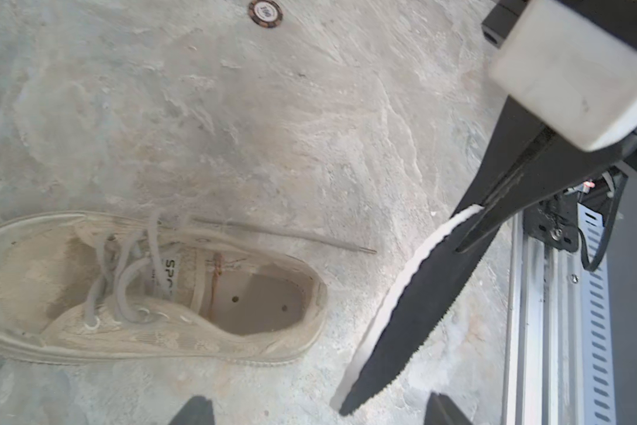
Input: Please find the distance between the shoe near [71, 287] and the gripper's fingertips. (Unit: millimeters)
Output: 231 millimeters
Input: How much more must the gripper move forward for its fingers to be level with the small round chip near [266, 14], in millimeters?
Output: 418 millimeters
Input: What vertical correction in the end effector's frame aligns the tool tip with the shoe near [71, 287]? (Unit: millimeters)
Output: Down by 85 millimeters
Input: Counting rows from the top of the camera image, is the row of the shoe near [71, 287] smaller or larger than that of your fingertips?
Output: Smaller
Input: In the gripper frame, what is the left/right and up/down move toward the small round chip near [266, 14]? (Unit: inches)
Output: Left by 2.5 inches / up by 1.9 inches
